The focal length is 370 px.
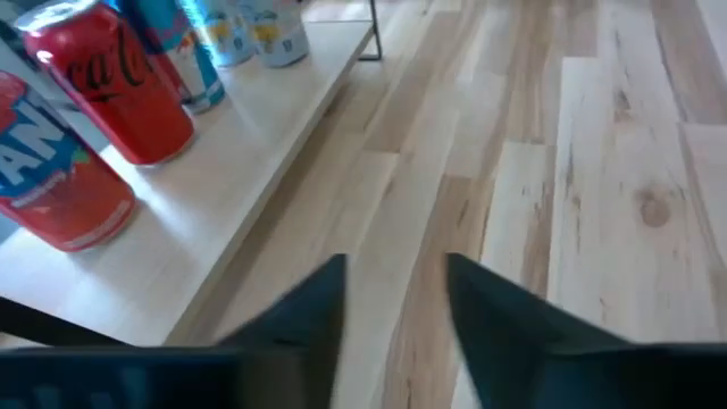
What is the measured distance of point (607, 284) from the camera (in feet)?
0.763

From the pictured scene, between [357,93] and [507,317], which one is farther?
[357,93]

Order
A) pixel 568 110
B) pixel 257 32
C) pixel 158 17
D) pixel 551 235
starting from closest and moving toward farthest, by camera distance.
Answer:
pixel 551 235, pixel 158 17, pixel 568 110, pixel 257 32

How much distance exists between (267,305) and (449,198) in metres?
0.163

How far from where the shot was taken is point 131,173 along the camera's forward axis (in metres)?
0.319

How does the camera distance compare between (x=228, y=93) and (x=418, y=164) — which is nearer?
(x=418, y=164)

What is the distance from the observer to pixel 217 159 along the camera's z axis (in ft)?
1.026

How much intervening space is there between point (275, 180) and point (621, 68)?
0.359 metres

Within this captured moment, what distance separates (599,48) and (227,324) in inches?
18.01

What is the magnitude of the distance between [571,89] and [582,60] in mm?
53

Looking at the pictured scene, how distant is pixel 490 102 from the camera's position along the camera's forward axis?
370 mm

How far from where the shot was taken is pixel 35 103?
213 millimetres

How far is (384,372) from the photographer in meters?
0.223

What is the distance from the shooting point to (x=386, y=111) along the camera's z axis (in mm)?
391

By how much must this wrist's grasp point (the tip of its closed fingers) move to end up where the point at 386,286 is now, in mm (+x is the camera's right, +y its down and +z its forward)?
(5, 36, 150)

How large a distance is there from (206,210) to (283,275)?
76mm

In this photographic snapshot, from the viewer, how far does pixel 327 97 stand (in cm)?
35.5

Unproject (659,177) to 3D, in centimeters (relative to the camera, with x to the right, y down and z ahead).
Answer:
(22.3, -2.3, 27.7)

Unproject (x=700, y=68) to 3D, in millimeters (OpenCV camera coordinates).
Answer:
(318, -133, 347)

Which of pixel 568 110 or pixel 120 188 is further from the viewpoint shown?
pixel 568 110

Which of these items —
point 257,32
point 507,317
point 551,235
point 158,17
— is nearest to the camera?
point 507,317

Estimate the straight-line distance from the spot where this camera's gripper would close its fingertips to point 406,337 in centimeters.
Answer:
14.1

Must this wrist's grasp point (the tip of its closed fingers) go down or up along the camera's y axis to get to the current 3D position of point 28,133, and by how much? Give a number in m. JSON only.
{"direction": "up", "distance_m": 0.062}

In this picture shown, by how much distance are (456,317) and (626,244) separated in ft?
0.705

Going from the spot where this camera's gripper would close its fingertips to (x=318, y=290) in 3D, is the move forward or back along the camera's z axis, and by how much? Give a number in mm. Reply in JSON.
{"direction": "back", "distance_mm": 30}

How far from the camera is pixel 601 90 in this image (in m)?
0.353

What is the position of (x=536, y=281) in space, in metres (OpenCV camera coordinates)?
(0.113, 0.048, 0.243)
